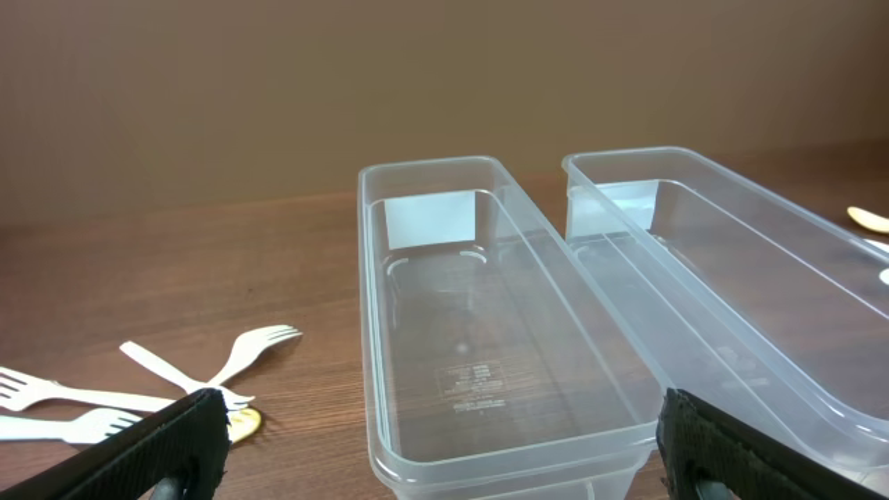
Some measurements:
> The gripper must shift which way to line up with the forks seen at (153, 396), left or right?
Left.
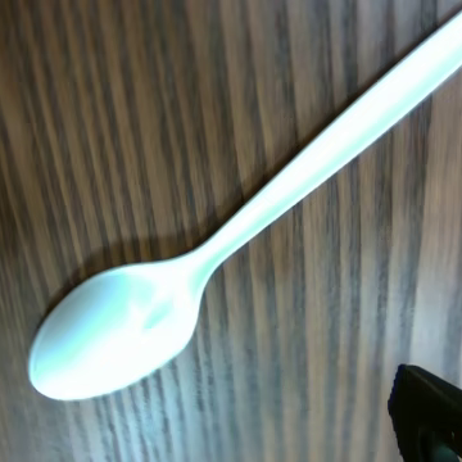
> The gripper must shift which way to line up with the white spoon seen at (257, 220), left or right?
Right.
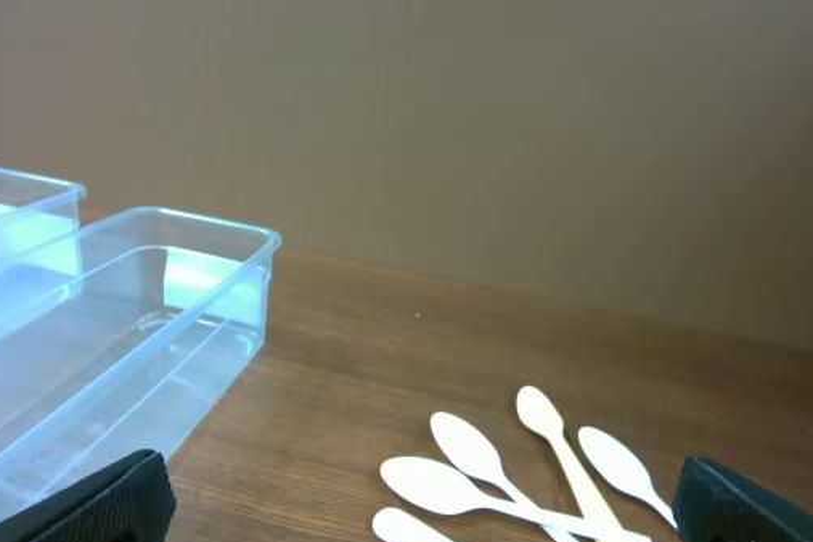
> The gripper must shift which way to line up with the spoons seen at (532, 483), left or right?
Right.
